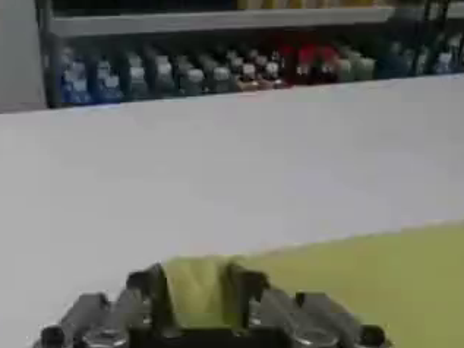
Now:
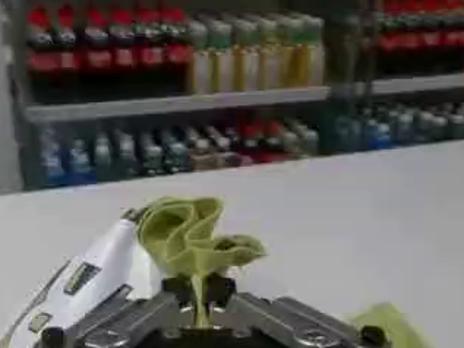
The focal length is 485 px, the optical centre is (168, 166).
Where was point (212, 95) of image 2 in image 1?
[265, 12]
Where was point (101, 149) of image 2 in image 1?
[135, 72]
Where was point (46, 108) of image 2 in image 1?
[71, 19]
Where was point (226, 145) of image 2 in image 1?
[274, 71]
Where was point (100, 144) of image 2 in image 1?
[133, 65]
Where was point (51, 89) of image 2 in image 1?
out of view
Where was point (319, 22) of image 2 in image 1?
out of view
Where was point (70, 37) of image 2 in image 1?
out of view
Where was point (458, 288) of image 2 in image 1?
out of view
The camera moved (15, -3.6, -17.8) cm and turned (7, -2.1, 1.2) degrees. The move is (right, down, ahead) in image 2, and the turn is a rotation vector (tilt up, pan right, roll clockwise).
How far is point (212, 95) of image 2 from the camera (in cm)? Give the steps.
Match in image 1: (265, 12)
Lens distortion: small
With the camera's turn undone = (265, 12) rotated by (-7, 2.1, -1.2) degrees = (278, 72)
Disparity in x = 278 − 212 = 66 px
Pixels from centre = 278 − 168 = 110 px
Depth = (focal length × move right − pixels from centre × move ahead) / disparity = (485 × 15 − 110 × (-17.8)) / 66 = (7275 − (-1958)) / 66 = 9233 / 66 = 139.9 cm
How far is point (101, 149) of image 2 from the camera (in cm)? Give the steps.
Match in image 1: (135, 72)
Lens distortion: small
With the camera's turn undone = (135, 72) rotated by (-7, 2.1, -1.2) degrees = (152, 133)
Disparity in x = 152 − 101 = 51 px
Pixels from centre = 152 − 168 = -16 px
Depth = (focal length × move right − pixels from centre × move ahead) / disparity = (485 × 15 − (-16) × (-17.8)) / 51 = (7275 − 284.8) / 51 = 6990.2 / 51 = 137.1 cm
